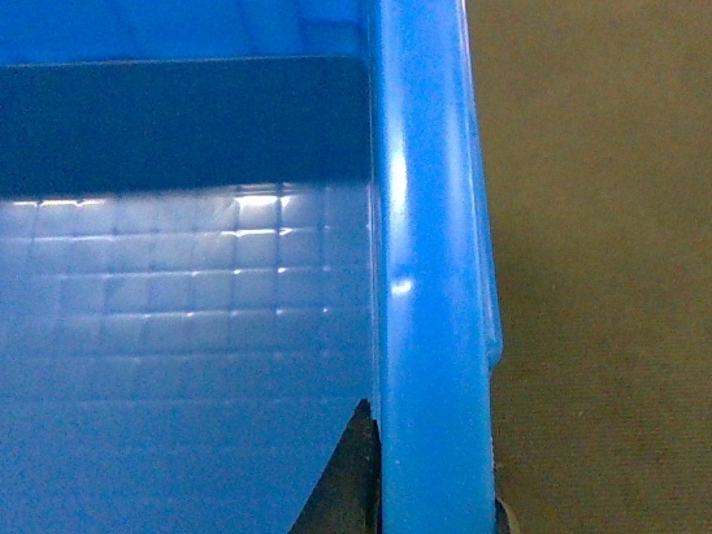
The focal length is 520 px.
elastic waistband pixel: can't see any elastic waistband
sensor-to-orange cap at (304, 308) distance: orange cap not visible
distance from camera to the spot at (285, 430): 8.8 inches
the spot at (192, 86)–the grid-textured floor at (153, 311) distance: 4.4 inches
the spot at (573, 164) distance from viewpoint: 15.2 inches
